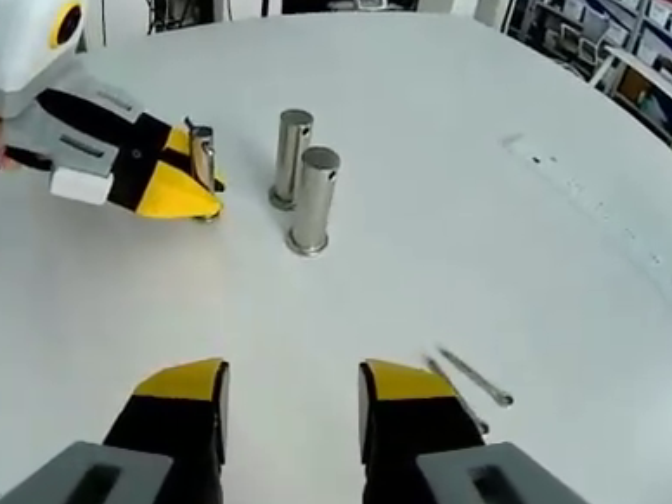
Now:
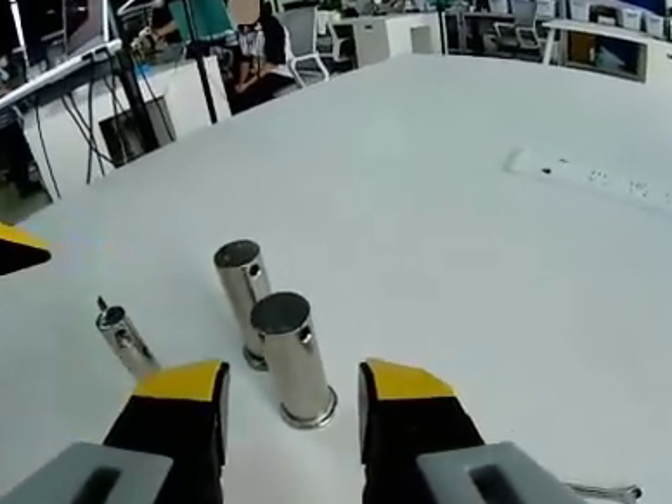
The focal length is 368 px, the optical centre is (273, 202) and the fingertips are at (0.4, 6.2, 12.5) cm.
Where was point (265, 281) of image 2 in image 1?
[308, 142]
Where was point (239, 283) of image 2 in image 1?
[292, 137]
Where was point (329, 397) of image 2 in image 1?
[324, 238]
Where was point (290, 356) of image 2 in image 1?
[317, 190]
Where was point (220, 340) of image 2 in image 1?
[254, 180]
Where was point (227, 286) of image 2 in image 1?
[282, 137]
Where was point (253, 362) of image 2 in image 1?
[277, 202]
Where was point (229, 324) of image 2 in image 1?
[268, 171]
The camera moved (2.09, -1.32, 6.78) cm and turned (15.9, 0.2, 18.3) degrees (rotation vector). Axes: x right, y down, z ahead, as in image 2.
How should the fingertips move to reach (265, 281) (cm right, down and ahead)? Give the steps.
In image 1: (308, 142)
Lens distortion: small
Without the rotation = (308, 142) rotated by (-15.9, -0.2, -18.3) degrees = (302, 235)
Parallax in y = 235 - 281 = -46 px
Pixels from centre = 235 - 202 = 33 px
Depth = (focal length * move down - pixels from centre * move ahead) / parallax = (368 * (-1.32) - 33 * 6.78) / (-46) = (-485.76 - 223.74) / (-46) = -709.5 / (-46) = 15.4 cm
Right of the camera = (x - centre x) * depth / focal length = (265 - 273) * 15.4 / 368 = -0.3 cm
Down from the camera = (y - centre y) * depth / focal length = (281 - 202) * 15.4 / 368 = 3.3 cm
From the fingertips = (right, down, depth) - fingertips = (-0.3, 3.3, 15.4) - (0.4, 6.2, 12.5) = (-0.7, -2.9, 2.9) cm
Would the fingertips close on that exact spot? no
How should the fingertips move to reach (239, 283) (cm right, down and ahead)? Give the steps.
In image 1: (292, 137)
Lens distortion: small
Without the rotation = (292, 137) rotated by (-15.9, -0.2, -18.3) degrees = (286, 236)
Parallax in x = 286 - 239 = 47 px
Pixels from centre = 286 - 273 = 13 px
Depth = (focal length * move right - pixels from centre * move ahead) / parallax = (368 * 2.09 - 13 * 6.78) / 47 = (769.12 - 88.14) / 47 = 680.98 / 47 = 14.5 cm
Right of the camera = (x - centre x) * depth / focal length = (239 - 273) * 14.5 / 368 = -1.3 cm
Down from the camera = (y - centre y) * depth / focal length = (283 - 202) * 14.5 / 368 = 3.2 cm
From the fingertips = (right, down, depth) - fingertips = (-1.3, 3.2, 14.5) - (0.4, 6.2, 12.5) = (-1.7, -3.0, 2.0) cm
Would the fingertips close on that exact spot? no
